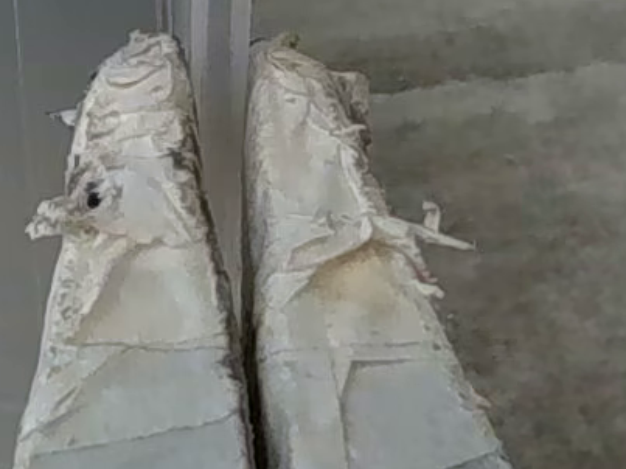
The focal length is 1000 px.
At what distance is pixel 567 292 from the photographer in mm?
818

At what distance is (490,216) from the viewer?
33.52 inches

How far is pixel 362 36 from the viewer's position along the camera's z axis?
951 mm

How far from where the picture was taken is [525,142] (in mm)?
892

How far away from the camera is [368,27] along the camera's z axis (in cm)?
95.9

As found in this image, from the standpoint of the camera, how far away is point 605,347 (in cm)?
79.5

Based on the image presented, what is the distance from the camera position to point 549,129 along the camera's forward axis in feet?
2.958
